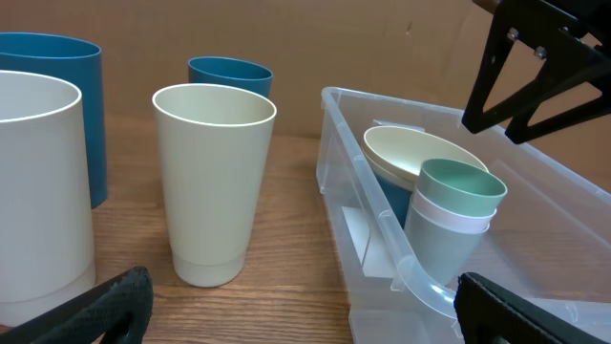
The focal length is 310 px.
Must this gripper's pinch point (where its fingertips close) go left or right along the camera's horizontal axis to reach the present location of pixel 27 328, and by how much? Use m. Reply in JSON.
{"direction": "left", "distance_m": 0.053}

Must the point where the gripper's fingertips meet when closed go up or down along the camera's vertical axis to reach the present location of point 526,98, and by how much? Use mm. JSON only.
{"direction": "up", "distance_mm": 77}

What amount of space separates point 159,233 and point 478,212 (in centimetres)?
31.5

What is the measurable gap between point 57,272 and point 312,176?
35.0 centimetres

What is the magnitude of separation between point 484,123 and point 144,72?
0.529 metres

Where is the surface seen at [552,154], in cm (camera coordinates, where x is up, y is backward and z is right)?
(4.5, -71.9, 57.6)

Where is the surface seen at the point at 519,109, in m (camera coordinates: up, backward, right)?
(0.038, -0.185, 0.128)

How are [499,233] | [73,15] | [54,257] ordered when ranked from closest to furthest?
[54,257], [499,233], [73,15]

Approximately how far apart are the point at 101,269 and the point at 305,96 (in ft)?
1.407

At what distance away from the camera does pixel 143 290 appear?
0.090m

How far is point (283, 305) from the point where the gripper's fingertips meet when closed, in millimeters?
210

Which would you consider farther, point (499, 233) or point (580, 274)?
point (499, 233)

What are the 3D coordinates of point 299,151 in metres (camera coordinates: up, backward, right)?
(0.040, -0.571, -0.014)

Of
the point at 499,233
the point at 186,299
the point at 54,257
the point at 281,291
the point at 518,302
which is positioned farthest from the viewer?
the point at 499,233

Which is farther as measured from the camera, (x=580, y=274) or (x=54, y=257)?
(x=580, y=274)

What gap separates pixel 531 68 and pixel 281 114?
50.5 centimetres

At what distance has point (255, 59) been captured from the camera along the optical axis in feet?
1.773

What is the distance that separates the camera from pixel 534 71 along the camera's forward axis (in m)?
0.613

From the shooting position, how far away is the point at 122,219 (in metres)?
0.339

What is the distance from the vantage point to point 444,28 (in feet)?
1.811

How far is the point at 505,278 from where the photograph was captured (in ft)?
1.227

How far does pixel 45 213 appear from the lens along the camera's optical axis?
0.187 meters

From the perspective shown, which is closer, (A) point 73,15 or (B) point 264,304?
(B) point 264,304

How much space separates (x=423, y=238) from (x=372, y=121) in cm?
23.6

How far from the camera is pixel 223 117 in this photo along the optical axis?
0.269m

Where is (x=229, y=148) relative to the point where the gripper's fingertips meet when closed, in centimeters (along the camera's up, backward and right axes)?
(5.0, -11.2, -5.1)

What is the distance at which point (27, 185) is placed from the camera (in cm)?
17.2
